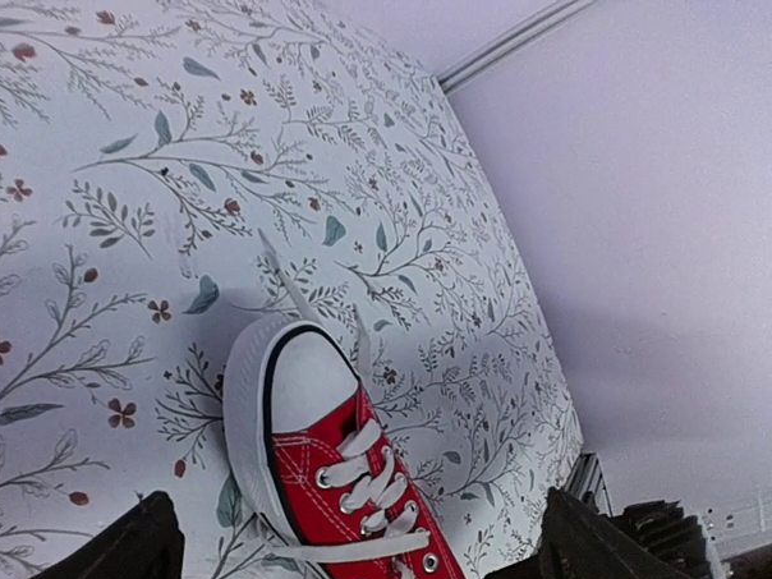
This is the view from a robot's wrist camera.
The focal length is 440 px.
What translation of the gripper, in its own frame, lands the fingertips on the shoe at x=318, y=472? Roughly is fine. Left 2 cm / down 5 cm / forward 7 cm.
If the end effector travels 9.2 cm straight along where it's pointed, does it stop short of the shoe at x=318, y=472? No.
